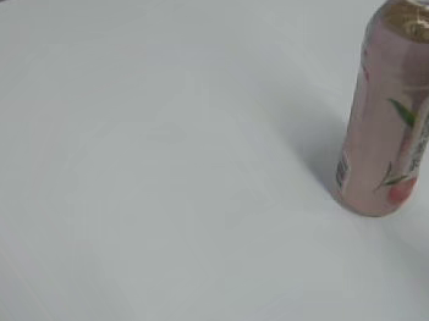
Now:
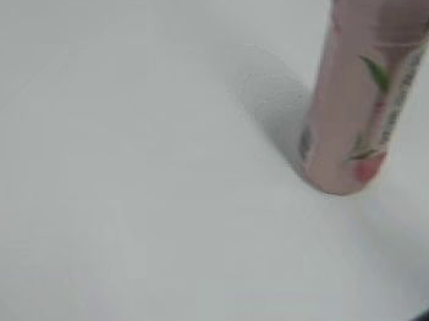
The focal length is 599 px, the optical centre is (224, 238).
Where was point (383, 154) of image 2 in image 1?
[413, 179]
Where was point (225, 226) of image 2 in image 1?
[272, 248]
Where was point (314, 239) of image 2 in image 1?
[353, 257]
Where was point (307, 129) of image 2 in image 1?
[343, 160]
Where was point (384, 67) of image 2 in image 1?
[409, 107]
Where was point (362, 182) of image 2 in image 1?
[395, 204]
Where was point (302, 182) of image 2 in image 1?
[340, 205]
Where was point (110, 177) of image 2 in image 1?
[169, 207]
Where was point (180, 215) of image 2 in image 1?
[231, 239]
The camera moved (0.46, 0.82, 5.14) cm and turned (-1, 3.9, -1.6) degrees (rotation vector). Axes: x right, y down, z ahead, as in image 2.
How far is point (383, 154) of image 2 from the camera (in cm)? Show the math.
Same point in image 1: (413, 179)
Lens distortion: small
Corrected for the turn = (413, 179) rotated by (1, -3.9, 1.6) degrees = (371, 174)
Parallax in y = 174 − 154 = 20 px
Pixels from centre = 174 − 238 = -64 px
Depth = (focal length × move down − pixels from centre × move ahead) / parallax = (599 × 0.82 − (-64) × 5.14) / 20 = (491.18 − (-328.96)) / 20 = 820.14 / 20 = 41.0 cm
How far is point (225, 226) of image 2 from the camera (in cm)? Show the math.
Same point in image 1: (272, 248)
Lens distortion: small
Corrected for the turn = (272, 248) rotated by (1, -3.9, 1.6) degrees = (231, 238)
Parallax in y = 238 − 226 = 12 px
Pixels from centre = 238 − 238 = 0 px
Depth = (focal length × move down − pixels from centre × move ahead) / parallax = (599 × 0.82 − 0 × 5.14) / 12 = (491.18 − 0) / 12 = 491.18 / 12 = 40.9 cm
